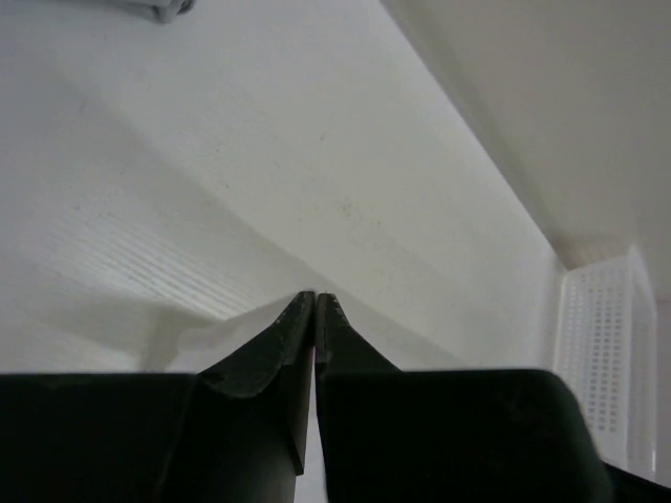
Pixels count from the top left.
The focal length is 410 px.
Of the surface at x=624, y=167 and the surface at x=31, y=140, which sits deeper in the scene? -> the surface at x=624, y=167
How far away from the viewer does the surface at x=38, y=93 sit? -> approximately 7.8 inches
What's the depth of the surface at x=567, y=137 in this frame? -> approximately 19.8 inches
Measure the surface at x=409, y=19 to the surface at x=620, y=326, straight line. -> approximately 20.5 inches
Taking depth into account, what's the distance between the surface at x=31, y=140 and the surface at x=624, y=167? -> approximately 24.1 inches
Depth estimate for the surface at x=409, y=19, please. -> approximately 16.6 inches
Depth to the surface at x=620, y=326, please. -> approximately 23.5 inches
So how far away from us is the surface at x=506, y=212 in this picture? -> approximately 22.2 inches
